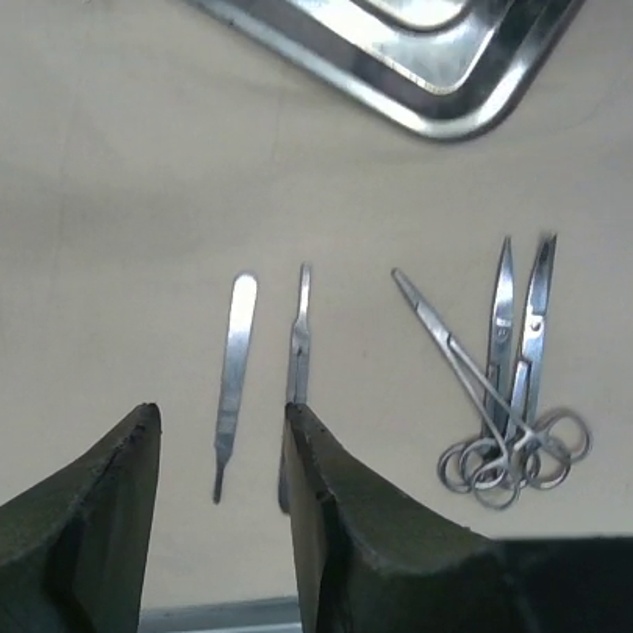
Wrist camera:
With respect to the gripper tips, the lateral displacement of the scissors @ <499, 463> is five inches to the right.
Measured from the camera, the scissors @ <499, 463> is twelve inches away.
